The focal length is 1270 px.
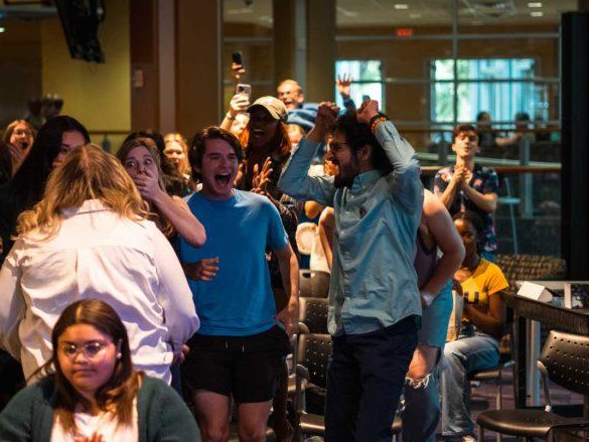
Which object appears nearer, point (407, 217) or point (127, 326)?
point (127, 326)

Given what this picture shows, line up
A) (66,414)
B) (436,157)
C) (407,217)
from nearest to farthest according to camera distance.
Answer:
(66,414) → (407,217) → (436,157)

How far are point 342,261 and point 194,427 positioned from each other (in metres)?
1.49

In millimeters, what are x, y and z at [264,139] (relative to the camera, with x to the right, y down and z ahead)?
(-135, -364, 5671)

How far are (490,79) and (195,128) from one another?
780 cm

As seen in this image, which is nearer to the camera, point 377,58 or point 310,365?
point 310,365

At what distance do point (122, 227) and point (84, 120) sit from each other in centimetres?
1361

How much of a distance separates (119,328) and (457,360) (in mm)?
3656

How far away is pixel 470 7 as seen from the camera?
16.2m

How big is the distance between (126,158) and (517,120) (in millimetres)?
12141

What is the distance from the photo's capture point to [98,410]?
3.16 metres

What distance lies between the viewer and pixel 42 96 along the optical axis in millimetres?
17833

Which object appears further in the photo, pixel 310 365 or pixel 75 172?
pixel 310 365

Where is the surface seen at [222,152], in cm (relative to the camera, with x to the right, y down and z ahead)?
(-27, -25, 467)

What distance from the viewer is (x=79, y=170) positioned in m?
3.85

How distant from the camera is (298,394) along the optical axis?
18.0 feet

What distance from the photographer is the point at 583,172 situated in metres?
8.78

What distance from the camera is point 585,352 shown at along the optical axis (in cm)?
542

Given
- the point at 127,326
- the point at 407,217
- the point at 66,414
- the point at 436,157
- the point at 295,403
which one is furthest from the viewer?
the point at 436,157

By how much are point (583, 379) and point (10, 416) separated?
2.97 metres

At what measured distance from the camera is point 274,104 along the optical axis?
5.87 metres

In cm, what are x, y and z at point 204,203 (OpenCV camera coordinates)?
(-33, -6, 471)

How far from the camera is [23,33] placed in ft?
61.4
